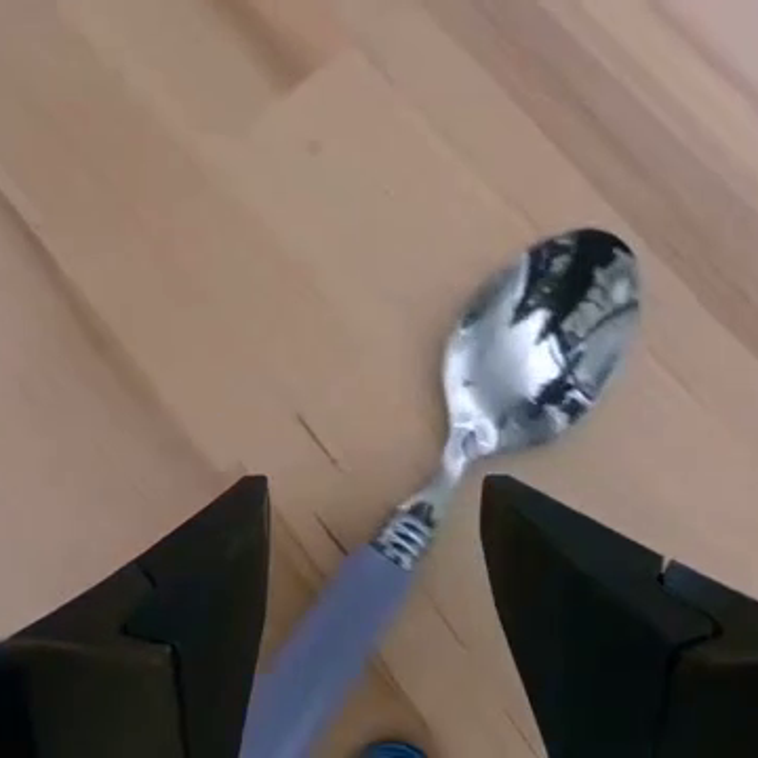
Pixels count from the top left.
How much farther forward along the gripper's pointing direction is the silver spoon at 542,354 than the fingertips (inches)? 1.4 inches
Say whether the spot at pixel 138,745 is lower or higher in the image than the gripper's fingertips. lower
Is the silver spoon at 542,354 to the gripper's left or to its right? right
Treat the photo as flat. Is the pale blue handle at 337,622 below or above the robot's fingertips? below
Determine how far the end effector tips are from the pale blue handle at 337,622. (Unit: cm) 3.9 centimeters
